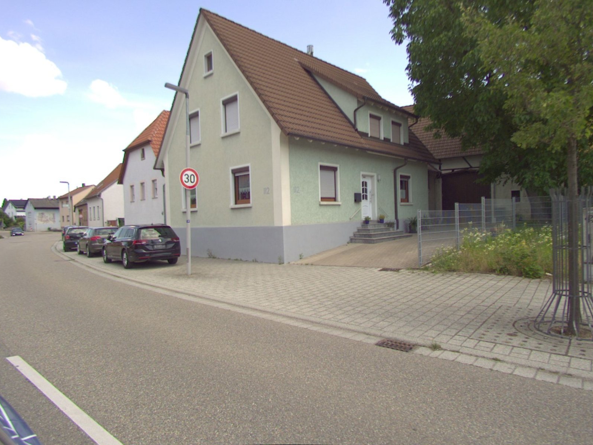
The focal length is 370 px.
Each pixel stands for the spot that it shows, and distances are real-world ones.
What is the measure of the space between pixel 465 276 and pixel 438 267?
113cm

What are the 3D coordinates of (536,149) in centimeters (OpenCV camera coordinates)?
(1041, -306, 1614)

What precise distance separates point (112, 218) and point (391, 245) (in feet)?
128

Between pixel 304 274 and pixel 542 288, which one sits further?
pixel 304 274

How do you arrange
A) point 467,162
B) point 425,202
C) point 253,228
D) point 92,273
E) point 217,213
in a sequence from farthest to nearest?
point 467,162, point 425,202, point 217,213, point 253,228, point 92,273

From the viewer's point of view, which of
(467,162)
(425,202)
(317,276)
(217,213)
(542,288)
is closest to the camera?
(542,288)

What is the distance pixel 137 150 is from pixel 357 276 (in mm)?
20723

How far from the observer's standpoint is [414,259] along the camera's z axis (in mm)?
11053

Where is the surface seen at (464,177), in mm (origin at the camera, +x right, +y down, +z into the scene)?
(12757, -3299, 28195)

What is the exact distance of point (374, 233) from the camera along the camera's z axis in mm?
14684

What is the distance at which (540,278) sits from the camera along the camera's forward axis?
805cm

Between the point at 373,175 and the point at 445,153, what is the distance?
14.7 metres

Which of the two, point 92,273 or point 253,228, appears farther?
point 253,228

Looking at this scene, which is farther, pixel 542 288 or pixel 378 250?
pixel 378 250

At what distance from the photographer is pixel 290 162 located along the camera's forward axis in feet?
41.7

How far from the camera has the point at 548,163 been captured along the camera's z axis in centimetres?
1511

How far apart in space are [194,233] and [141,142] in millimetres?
11013

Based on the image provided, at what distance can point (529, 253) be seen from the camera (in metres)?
8.53

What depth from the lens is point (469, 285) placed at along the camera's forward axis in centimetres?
764

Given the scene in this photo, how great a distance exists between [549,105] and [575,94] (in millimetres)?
655

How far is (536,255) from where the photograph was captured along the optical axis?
8.52 metres

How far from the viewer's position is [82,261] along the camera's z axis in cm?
1567

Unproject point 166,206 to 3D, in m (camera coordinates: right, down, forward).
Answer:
(-6.34, -0.76, 17.97)
